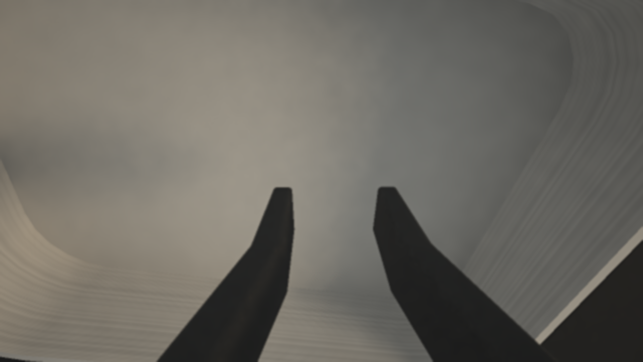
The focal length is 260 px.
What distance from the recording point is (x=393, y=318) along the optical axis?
18.5 centimetres

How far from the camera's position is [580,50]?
11.5cm

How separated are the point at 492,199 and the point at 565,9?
9.6 cm

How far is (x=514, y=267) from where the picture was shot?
14.4 cm

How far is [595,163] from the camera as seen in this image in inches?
4.42

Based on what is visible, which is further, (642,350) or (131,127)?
(642,350)

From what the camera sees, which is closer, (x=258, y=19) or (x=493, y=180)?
(x=258, y=19)

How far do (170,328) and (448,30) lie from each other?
0.214 metres

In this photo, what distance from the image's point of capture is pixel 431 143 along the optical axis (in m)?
0.140

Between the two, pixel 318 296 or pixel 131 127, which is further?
pixel 318 296

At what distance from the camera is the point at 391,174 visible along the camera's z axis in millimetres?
149

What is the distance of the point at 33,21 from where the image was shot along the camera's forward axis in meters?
0.113

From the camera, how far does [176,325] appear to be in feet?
0.513

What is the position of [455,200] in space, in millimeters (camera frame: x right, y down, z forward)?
(81, 12, 158)

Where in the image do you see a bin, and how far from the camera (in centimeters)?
(328, 115), 13.3 centimeters

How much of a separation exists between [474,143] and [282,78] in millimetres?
105

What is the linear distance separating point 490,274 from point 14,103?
274 millimetres

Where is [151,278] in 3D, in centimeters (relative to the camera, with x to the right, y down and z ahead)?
(-11.7, 6.7, 18.0)
